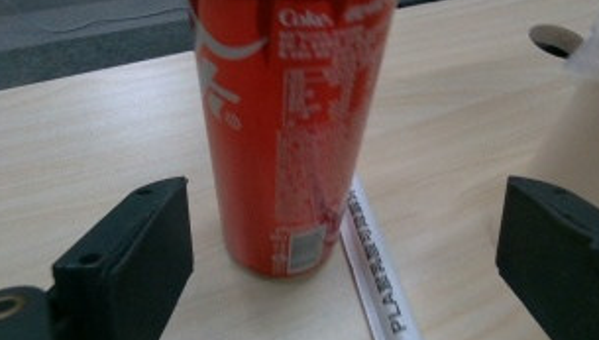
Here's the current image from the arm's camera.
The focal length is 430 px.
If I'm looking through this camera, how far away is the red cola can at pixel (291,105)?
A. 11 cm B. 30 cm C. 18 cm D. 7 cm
A

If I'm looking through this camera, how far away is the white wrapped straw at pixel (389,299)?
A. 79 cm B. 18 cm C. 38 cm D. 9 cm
B

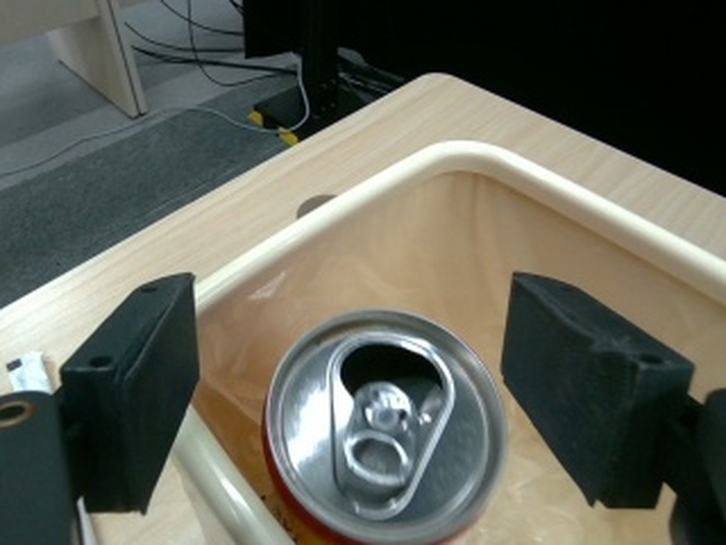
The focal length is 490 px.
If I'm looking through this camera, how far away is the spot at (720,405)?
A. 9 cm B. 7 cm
B

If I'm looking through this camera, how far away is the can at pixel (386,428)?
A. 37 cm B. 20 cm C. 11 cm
C

